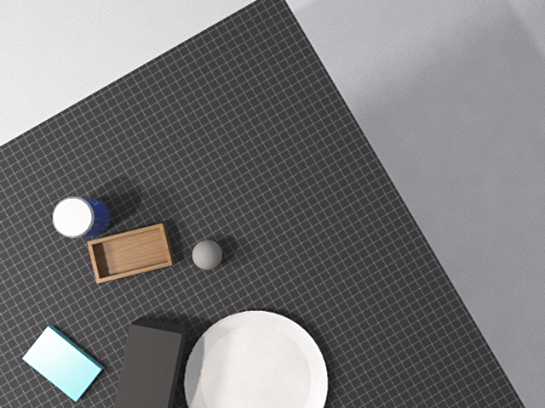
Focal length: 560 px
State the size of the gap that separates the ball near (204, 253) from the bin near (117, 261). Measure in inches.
1.6
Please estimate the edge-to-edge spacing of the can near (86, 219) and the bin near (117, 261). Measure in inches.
0.3
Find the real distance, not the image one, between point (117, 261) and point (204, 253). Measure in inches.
7.2
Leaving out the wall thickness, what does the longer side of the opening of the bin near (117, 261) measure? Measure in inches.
5.3
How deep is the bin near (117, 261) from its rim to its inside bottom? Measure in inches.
1.0
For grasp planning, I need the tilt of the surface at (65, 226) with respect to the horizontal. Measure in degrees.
0
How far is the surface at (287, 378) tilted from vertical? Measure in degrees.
90
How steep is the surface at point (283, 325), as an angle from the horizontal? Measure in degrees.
22
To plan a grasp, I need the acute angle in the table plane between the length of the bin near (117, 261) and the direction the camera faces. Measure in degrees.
76
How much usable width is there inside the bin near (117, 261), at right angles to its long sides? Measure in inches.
2.7
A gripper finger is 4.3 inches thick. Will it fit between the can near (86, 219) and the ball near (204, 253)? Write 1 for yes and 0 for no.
1
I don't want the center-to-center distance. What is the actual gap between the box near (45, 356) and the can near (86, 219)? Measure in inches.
7.4
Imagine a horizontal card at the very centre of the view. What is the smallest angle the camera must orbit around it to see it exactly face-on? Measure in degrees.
2
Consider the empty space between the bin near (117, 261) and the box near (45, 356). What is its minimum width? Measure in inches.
5.0
